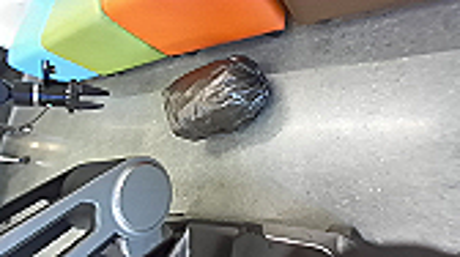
What length does the black trash bag at (217, 97) have?

34.9 cm.

width of the black trash bag at (217, 97)?

22.5 cm.

Looking at this photo, what's the depth of the orange seat at (182, 25)?

90.0 cm.

What's the distance to the black trash bag at (217, 97) from the camera position?

76.0 cm.

